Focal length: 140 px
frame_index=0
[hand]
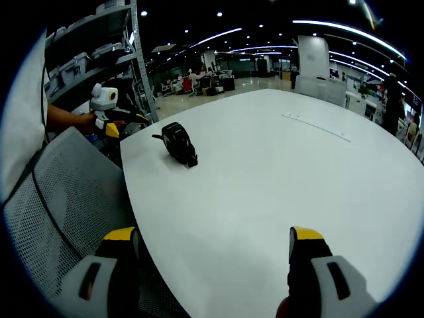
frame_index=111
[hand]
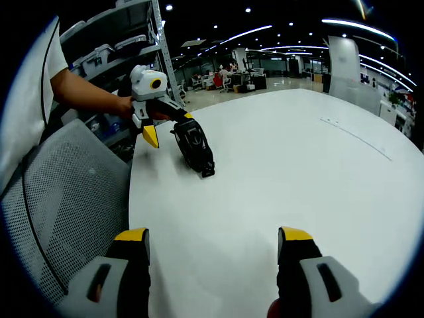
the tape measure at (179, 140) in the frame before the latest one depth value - 29.1 centimeters
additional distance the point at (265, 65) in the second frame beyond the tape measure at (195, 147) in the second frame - 444.5 centimeters
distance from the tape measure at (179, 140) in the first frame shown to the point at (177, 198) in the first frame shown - 12.2 centimeters
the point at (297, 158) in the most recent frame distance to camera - 22.9 centimeters
